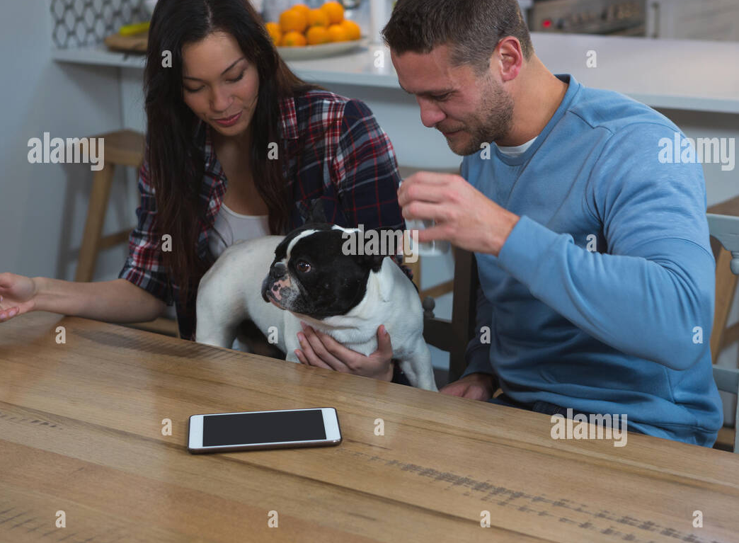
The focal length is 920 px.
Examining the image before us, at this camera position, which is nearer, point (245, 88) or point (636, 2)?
point (245, 88)

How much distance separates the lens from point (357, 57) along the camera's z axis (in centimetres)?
282

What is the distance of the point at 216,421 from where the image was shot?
40.5 inches

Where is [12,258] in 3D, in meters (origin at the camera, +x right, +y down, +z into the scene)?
(-1.16, -0.04, 2.99)

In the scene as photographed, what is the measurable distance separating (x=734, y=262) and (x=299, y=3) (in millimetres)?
2137

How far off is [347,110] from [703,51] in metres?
1.53

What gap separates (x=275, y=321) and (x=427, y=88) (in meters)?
0.50

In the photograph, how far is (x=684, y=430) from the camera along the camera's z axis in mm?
1247

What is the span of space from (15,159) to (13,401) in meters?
2.02

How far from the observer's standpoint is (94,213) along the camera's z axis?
3.04 m

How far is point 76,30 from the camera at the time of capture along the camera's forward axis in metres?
3.11

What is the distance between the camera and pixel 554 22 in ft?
12.8

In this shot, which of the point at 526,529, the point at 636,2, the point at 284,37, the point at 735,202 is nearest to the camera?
the point at 526,529

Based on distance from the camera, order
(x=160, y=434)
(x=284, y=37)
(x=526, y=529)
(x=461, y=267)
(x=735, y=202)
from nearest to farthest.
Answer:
(x=526, y=529)
(x=160, y=434)
(x=461, y=267)
(x=735, y=202)
(x=284, y=37)

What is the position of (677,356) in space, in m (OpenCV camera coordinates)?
(0.35, 0.10, 1.04)

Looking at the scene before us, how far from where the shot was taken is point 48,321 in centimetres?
140

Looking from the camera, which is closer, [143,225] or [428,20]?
[428,20]

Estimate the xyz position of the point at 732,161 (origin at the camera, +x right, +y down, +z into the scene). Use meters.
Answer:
(0.91, -0.28, 2.29)

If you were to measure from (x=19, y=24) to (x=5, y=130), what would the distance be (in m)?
0.34

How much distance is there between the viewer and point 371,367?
1393mm

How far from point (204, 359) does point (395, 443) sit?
36cm

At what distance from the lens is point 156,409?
42.4 inches

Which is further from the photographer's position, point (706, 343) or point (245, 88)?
point (245, 88)
